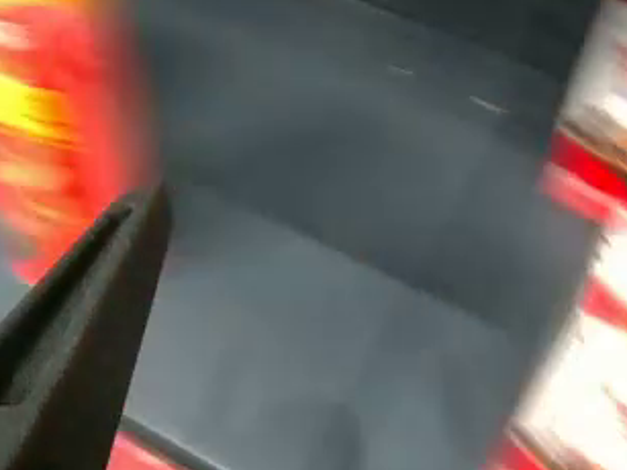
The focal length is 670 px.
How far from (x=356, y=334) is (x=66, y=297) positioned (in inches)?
9.91

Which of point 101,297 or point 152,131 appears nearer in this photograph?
point 101,297

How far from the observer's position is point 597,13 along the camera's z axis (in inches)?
14.20

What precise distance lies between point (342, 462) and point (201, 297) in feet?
0.369

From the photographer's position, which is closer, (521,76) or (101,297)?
(101,297)

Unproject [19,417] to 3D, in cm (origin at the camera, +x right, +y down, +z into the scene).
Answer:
(-3.2, 2.0, 7.7)

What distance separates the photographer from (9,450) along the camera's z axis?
0.073 meters

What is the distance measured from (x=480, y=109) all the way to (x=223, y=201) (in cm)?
18.0

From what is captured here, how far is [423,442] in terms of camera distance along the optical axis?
0.303 metres

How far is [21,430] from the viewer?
0.247ft

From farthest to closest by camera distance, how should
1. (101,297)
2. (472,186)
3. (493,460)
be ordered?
(472,186), (493,460), (101,297)

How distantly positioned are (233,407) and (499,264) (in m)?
0.165

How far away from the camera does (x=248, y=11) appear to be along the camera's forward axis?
1.622 ft

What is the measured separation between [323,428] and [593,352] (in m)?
0.147

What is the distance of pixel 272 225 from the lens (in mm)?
383

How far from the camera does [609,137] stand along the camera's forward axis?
0.357 m

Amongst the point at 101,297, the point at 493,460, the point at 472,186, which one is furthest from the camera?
the point at 472,186

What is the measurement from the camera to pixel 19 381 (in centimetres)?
8.6

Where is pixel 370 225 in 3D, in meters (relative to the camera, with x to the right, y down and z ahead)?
(0.034, -0.005, 0.385)

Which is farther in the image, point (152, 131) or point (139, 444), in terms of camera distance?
point (152, 131)

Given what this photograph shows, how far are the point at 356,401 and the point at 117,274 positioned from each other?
0.766 feet

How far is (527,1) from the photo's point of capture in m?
0.378

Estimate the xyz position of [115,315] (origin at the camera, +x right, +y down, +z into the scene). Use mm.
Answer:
(-28, 12, 100)
